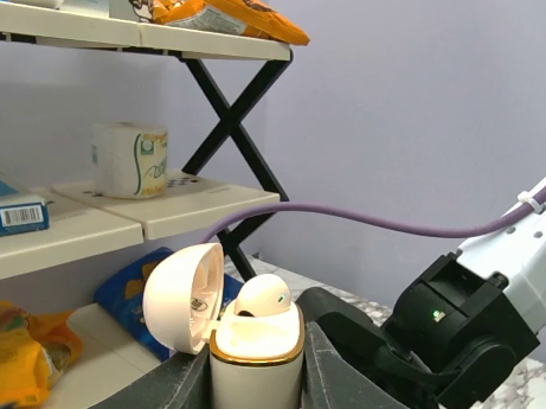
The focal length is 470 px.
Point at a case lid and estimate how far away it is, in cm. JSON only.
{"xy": [181, 301], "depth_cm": 10.5}
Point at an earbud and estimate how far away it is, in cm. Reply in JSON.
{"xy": [263, 295], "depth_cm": 12.8}
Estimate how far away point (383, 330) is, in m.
0.337
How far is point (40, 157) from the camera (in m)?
0.679
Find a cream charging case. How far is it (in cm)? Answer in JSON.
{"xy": [256, 351], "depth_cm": 10.4}
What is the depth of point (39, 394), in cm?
50.9
